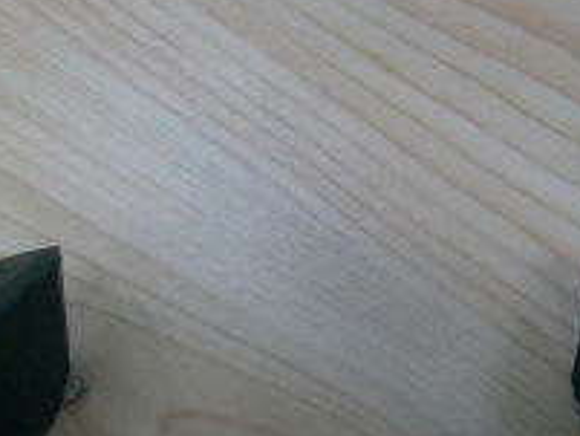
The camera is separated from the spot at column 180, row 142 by 12.2 cm.
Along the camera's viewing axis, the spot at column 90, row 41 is 13.5 cm out.
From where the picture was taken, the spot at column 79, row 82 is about 13.0 cm away.
